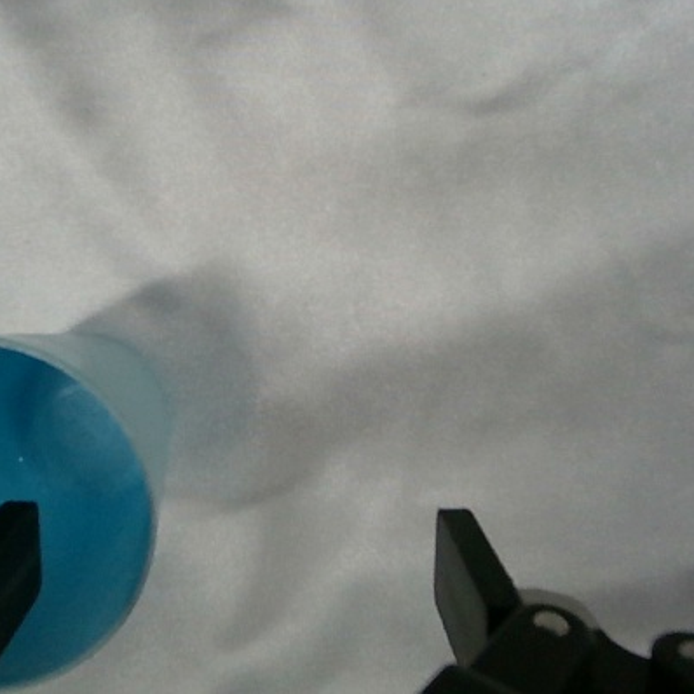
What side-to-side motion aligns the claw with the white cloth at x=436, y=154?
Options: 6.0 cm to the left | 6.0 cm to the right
6.0 cm to the right

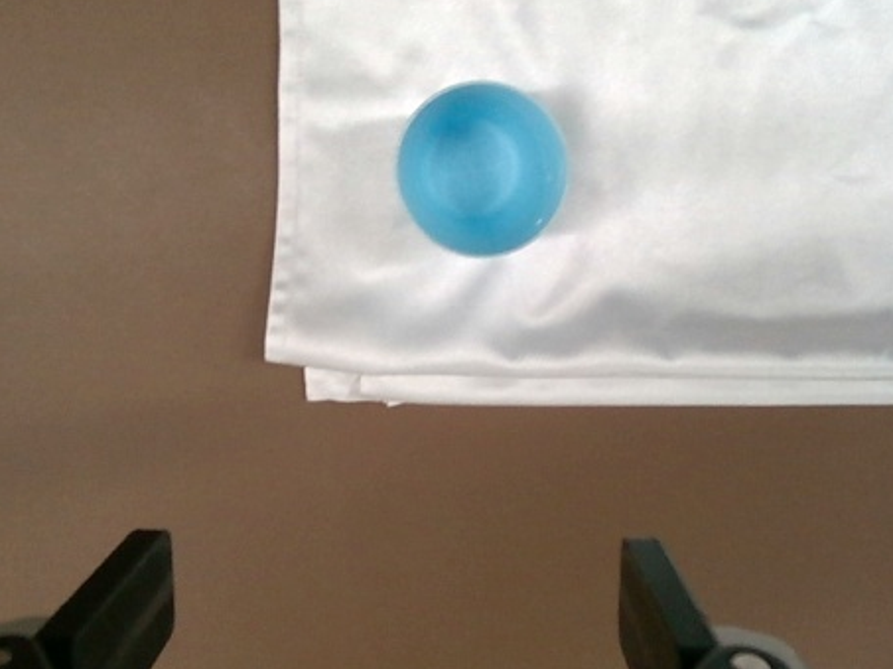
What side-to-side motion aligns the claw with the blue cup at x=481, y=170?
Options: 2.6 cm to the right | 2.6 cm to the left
2.6 cm to the right

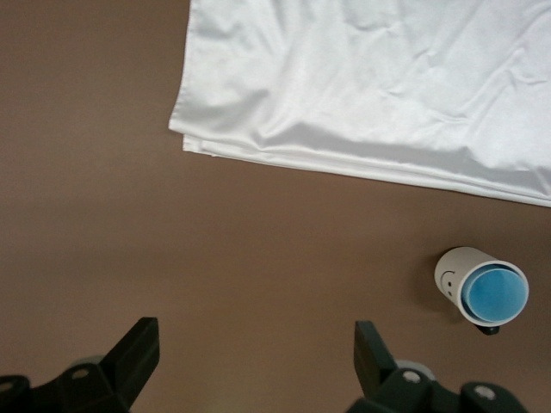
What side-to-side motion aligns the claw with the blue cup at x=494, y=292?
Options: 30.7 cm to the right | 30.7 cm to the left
30.7 cm to the right

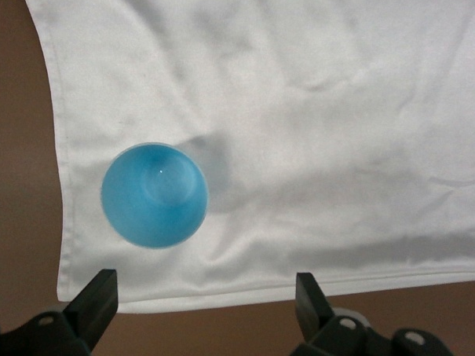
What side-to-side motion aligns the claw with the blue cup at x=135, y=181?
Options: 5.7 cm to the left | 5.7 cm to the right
5.7 cm to the left

